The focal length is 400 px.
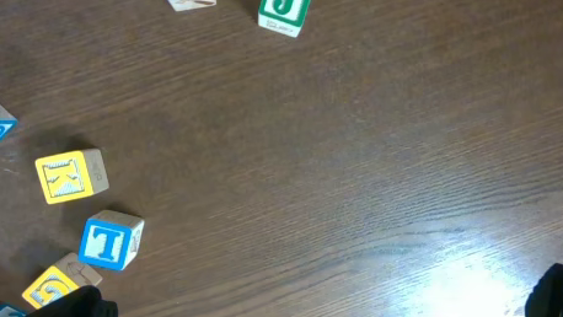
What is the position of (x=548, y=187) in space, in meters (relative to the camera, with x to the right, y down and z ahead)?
(0.225, 0.024, 0.322)

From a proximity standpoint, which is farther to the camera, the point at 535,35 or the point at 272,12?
the point at 535,35

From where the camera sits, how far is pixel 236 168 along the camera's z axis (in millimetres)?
303

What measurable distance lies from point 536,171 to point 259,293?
0.814ft

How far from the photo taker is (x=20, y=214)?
0.295m

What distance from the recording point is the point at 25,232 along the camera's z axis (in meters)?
0.296

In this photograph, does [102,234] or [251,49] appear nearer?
[102,234]

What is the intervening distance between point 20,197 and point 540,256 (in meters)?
0.414

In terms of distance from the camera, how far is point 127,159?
0.297 meters

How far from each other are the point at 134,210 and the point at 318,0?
208mm

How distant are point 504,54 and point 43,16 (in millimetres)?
345

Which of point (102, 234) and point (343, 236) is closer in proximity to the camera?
point (102, 234)

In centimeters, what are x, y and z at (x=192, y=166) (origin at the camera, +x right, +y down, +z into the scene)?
(-6.6, 0.6, 30.1)

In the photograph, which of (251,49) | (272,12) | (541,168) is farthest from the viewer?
(541,168)

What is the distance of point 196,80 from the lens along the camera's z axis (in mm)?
296

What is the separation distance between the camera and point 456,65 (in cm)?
30.9

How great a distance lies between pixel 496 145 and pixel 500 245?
3.31 inches

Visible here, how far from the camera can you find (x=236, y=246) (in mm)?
308

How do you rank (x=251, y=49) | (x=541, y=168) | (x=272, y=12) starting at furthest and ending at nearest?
(x=541, y=168)
(x=251, y=49)
(x=272, y=12)

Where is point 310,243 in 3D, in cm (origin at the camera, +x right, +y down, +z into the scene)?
(2.3, 6.7, 31.2)

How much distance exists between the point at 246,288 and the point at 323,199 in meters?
0.092

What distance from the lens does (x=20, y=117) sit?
0.952 feet

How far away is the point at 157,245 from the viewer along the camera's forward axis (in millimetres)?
304
